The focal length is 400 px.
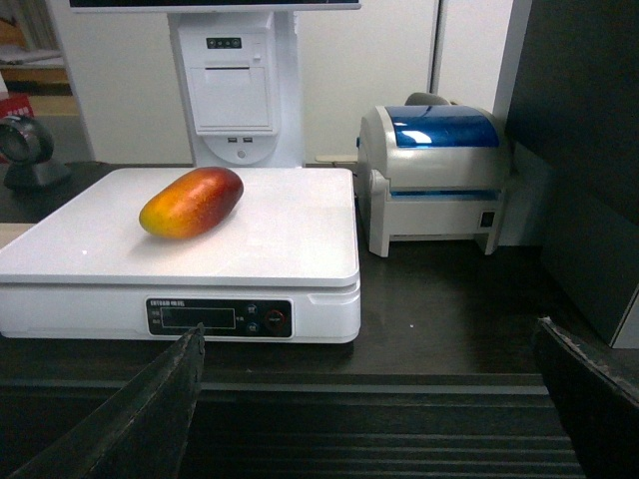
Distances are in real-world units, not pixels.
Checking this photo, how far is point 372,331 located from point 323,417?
0.098 meters

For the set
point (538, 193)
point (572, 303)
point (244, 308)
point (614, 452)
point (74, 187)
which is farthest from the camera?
point (74, 187)

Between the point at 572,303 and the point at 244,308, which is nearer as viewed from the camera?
the point at 244,308

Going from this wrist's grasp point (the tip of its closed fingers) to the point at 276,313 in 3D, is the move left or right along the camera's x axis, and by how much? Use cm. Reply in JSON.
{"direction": "left", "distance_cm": 5.4}

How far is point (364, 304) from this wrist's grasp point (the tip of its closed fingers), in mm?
363

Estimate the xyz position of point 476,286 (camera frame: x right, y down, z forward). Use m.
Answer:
(0.181, 0.046, 0.490)

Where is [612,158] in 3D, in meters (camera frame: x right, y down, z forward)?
(0.221, -0.071, 0.313)

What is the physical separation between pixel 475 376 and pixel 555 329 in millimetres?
313

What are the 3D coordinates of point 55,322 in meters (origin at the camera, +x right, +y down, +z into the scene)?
(-0.254, 0.069, 0.378)

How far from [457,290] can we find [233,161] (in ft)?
1.331

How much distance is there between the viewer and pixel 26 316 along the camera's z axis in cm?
37.6

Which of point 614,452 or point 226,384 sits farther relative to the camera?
point 226,384

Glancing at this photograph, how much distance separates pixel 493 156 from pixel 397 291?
19.8cm

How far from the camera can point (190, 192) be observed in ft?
1.281

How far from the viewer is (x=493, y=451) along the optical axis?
0.413m

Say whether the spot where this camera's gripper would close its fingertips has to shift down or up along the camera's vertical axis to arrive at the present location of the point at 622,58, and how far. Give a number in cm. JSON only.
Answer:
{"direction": "up", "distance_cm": 16.5}

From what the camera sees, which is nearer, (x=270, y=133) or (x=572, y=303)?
(x=572, y=303)

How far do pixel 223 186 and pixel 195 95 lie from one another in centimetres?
24.5

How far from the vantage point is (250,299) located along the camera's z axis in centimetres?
35.6

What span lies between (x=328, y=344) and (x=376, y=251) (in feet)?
0.605

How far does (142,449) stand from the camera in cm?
7.1

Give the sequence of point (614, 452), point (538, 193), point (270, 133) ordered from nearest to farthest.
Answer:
point (614, 452) < point (538, 193) < point (270, 133)

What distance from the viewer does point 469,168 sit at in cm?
48.4

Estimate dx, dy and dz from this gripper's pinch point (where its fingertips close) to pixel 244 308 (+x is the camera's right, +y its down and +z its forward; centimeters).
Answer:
(-8.3, 3.0, 25.8)

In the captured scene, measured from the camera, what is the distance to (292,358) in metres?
0.387

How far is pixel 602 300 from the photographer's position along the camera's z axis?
1.330ft

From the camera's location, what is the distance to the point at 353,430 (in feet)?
1.309
